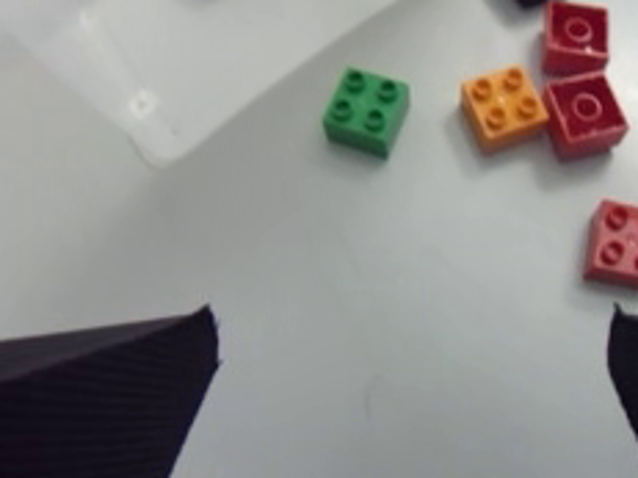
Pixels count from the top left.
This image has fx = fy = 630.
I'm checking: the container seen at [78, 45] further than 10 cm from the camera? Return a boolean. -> true
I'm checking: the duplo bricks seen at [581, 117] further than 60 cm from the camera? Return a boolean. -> false
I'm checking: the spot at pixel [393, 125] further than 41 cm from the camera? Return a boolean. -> false
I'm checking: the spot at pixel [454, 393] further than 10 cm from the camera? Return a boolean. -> true
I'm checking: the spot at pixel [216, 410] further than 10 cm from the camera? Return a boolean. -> true
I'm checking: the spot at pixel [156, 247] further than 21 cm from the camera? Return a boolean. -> true
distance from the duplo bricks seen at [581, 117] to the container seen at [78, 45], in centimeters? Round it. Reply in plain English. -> That's roughly 21 cm.
